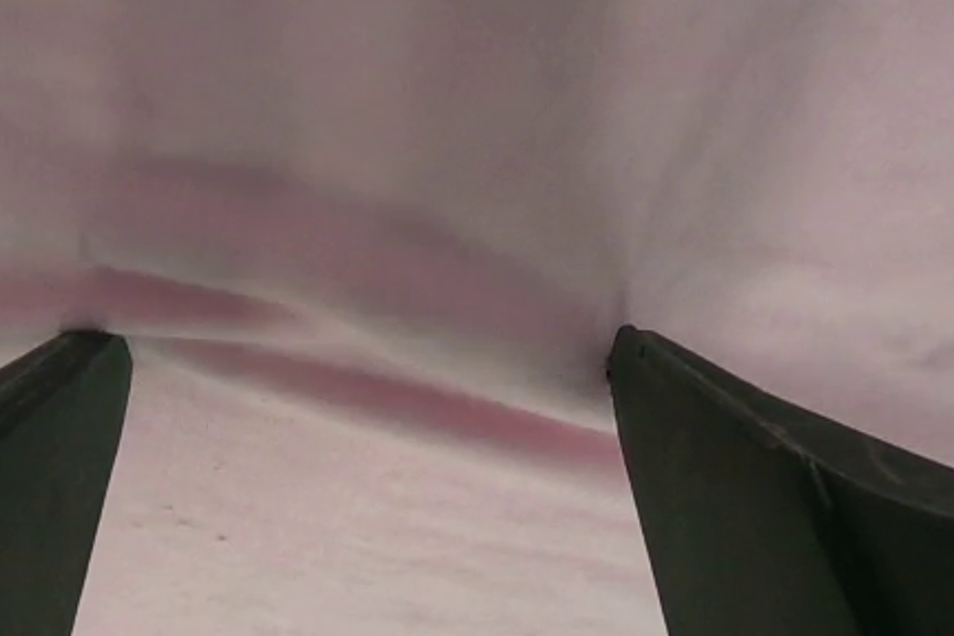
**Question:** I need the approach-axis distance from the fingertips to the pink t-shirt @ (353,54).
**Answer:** 1.8 centimetres

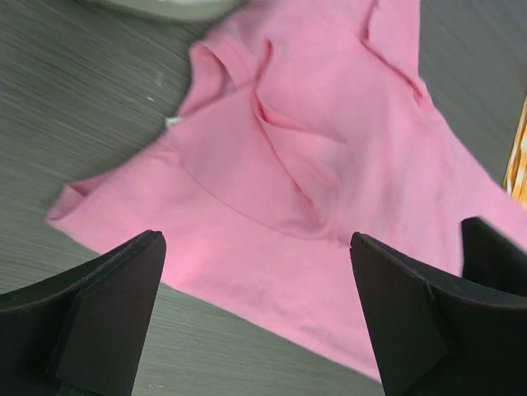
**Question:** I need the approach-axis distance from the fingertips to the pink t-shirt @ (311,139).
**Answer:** 16.9 centimetres

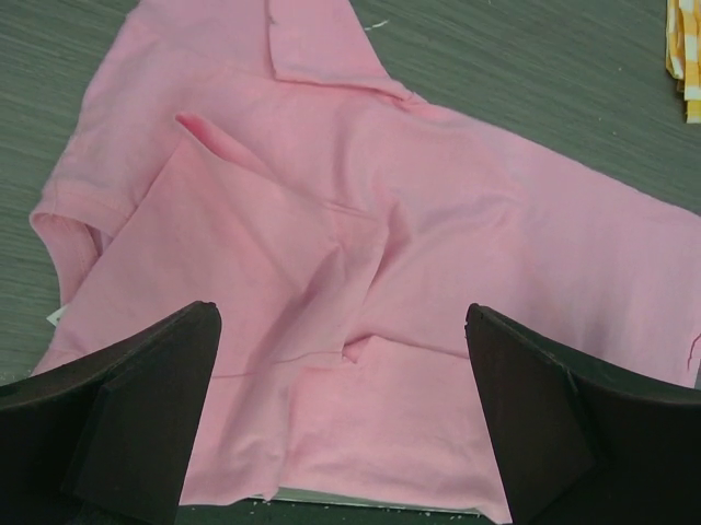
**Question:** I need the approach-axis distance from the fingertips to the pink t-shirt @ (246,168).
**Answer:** 16.3 centimetres

